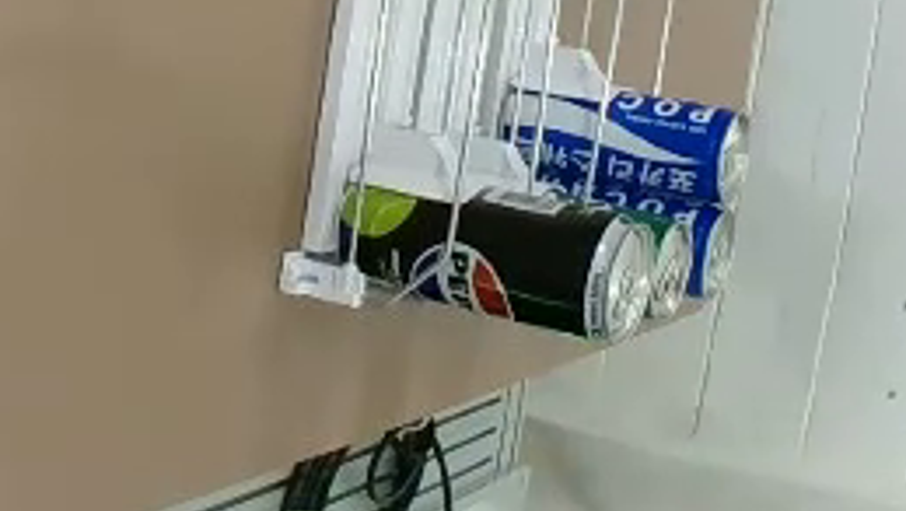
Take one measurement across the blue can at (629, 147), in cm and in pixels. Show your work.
Actual span ≈ 13.8 cm
Edges: (500, 128), (742, 165)
Span in pixels = √((742 - 500)² + (165 - 128)²) = 245 px
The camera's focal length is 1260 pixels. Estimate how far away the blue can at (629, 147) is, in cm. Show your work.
Distance = focal length × actual span / span in pixels = 1260 × 13.8 / 245 = 71.0 cm
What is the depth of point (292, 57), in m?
0.541
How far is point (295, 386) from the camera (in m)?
0.590
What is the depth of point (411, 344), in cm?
68.6
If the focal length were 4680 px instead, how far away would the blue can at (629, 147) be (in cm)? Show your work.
Distance = focal length × actual span / span in pixels = 4680 × 13.8 / 245 = 263.6 cm
